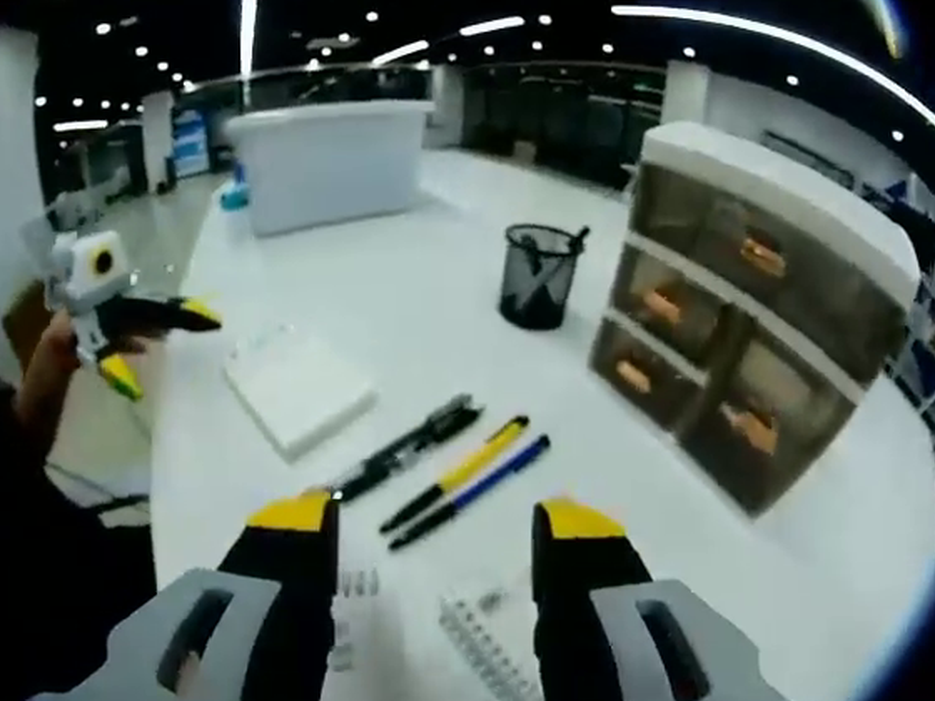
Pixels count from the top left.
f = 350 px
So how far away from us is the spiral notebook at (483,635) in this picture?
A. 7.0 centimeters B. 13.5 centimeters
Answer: B
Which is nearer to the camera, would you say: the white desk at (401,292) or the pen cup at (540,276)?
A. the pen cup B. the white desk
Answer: A
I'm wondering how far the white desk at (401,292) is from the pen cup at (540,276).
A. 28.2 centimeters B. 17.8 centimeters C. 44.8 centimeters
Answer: B
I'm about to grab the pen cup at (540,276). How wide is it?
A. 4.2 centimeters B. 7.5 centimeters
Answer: B
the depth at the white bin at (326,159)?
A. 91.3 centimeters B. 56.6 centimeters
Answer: B
